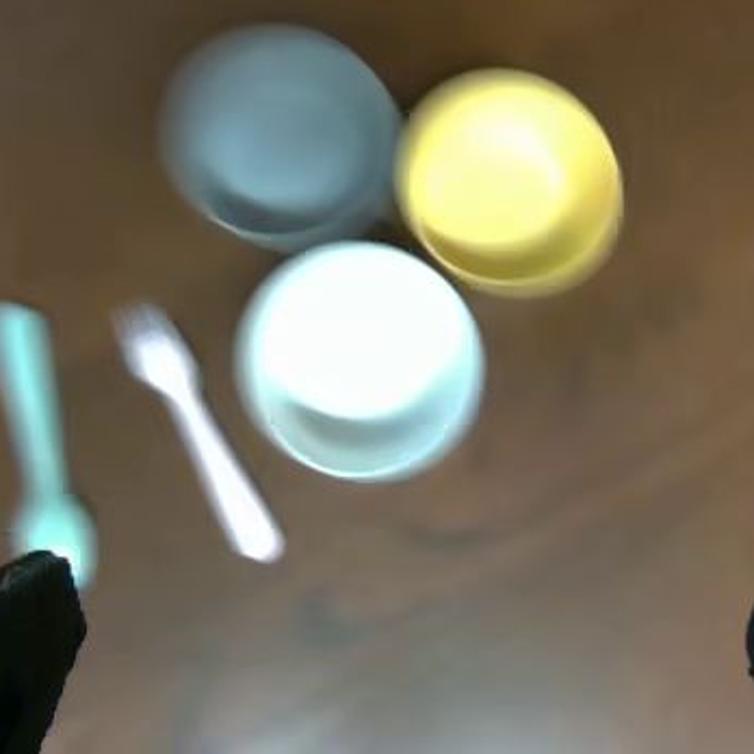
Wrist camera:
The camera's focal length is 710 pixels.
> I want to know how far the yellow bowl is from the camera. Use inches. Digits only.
16.6
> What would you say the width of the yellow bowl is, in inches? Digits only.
4.9
